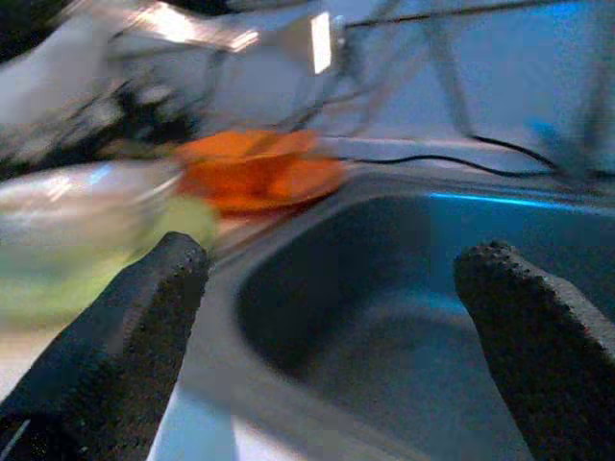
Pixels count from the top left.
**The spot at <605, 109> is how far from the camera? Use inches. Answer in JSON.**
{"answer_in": 16.1}

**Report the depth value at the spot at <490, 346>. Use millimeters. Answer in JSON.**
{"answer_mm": 86}

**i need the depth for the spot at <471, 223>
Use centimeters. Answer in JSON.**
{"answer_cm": 45.7}

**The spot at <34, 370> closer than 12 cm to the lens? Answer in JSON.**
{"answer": true}

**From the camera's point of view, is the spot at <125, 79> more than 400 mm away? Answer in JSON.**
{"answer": true}

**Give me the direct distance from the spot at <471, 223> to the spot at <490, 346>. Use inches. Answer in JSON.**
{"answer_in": 15.9}

